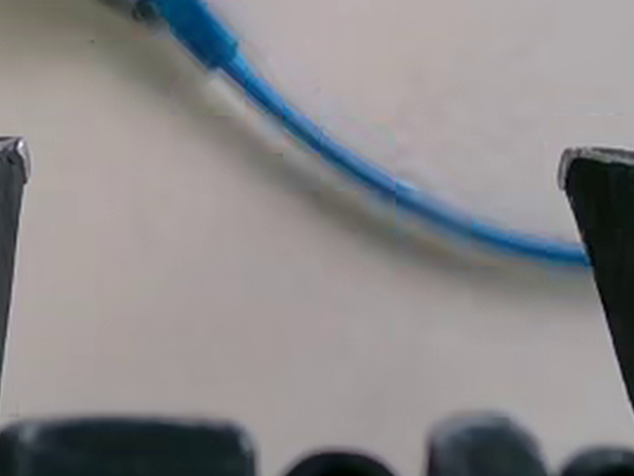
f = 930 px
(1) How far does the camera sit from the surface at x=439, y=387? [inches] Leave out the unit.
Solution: 7.5
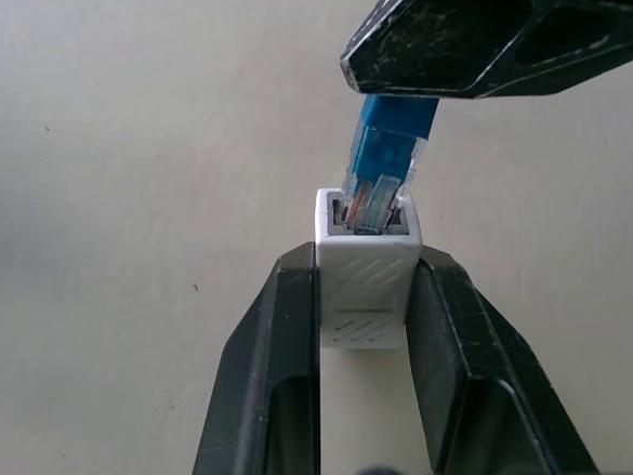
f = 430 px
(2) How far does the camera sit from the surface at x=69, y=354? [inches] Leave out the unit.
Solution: 4.0
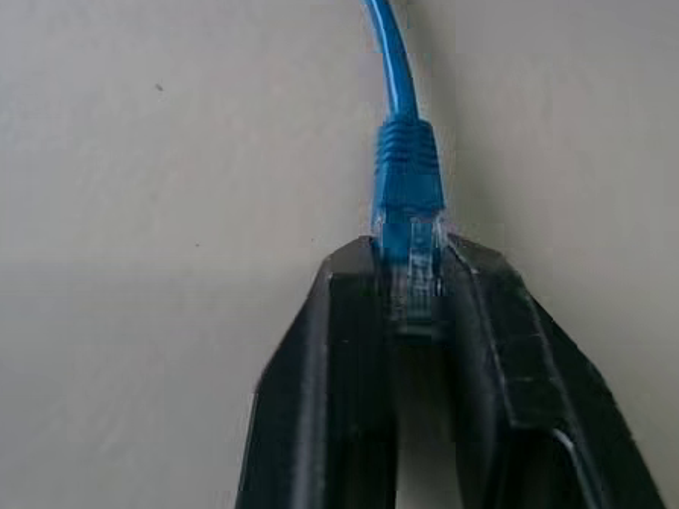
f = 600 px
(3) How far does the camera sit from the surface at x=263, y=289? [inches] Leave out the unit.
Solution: 4.0
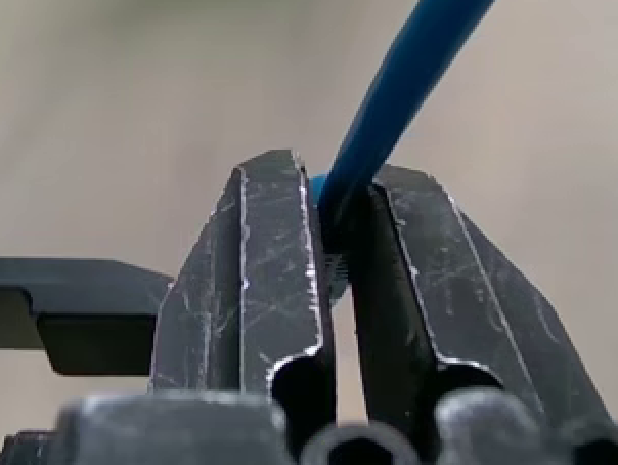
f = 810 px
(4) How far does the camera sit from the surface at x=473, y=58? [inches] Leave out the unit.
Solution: 6.6
